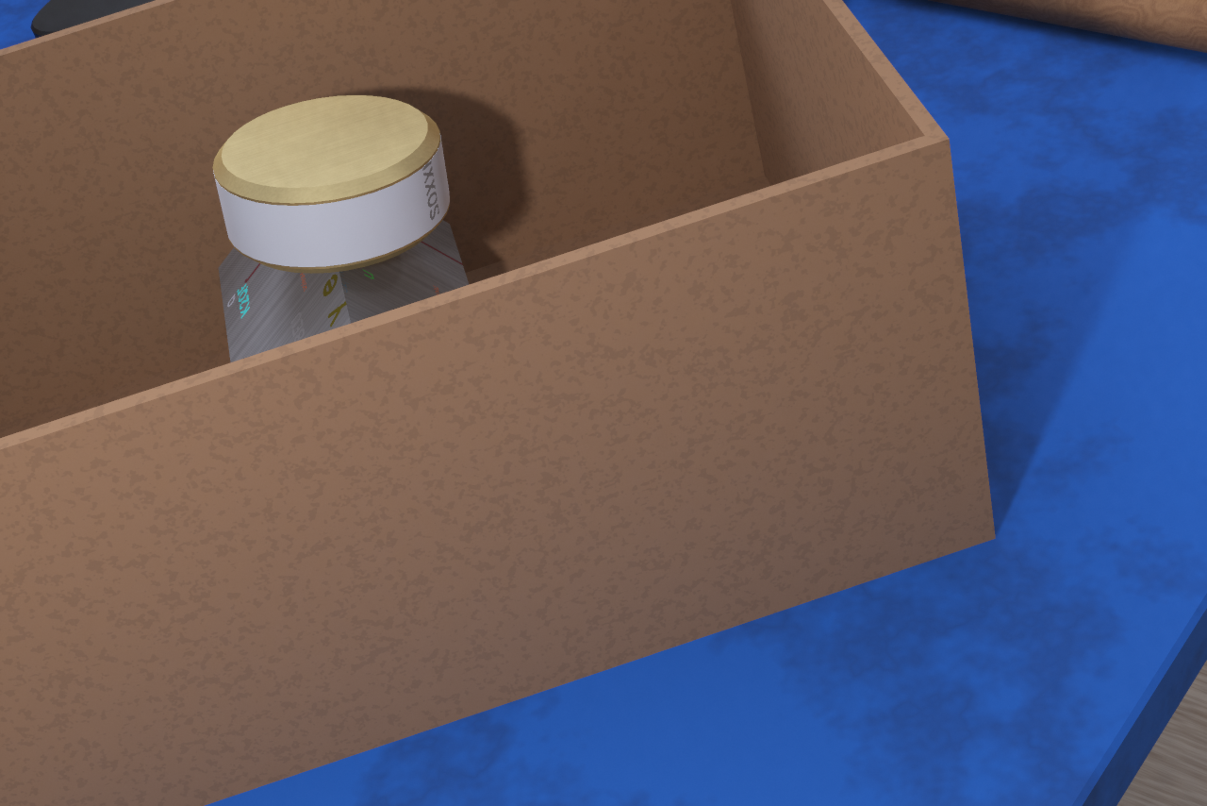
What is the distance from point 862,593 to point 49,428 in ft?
0.923

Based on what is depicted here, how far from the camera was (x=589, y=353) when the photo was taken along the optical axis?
0.558 meters

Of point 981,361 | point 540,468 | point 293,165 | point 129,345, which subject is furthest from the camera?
point 129,345

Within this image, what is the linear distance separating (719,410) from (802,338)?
0.116 feet

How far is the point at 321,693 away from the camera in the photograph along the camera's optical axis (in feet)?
2.028

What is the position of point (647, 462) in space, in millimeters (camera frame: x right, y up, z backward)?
(14, -19, -590)

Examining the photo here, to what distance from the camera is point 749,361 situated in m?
0.575

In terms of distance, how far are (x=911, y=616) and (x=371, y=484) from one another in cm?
19.4

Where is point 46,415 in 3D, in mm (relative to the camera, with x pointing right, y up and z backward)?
(-250, -6, -825)

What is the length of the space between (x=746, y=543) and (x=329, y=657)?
14.4 cm

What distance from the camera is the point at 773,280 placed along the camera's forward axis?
558 millimetres

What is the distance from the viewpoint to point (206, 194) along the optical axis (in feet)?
2.567

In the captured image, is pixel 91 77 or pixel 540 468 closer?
pixel 540 468

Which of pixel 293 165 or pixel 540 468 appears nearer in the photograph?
pixel 540 468

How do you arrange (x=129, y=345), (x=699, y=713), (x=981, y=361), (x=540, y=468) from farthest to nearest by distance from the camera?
1. (x=129, y=345)
2. (x=981, y=361)
3. (x=699, y=713)
4. (x=540, y=468)

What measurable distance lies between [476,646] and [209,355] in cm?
27.0

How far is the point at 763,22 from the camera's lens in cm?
73.0

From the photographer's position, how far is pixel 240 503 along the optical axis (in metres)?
0.561

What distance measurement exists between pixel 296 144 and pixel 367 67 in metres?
0.096

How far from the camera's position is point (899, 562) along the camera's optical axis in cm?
64.5

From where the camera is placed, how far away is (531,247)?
2.747ft

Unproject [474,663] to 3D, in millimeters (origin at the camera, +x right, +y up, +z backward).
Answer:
(-44, -89, -627)

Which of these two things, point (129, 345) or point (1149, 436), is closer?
point (1149, 436)
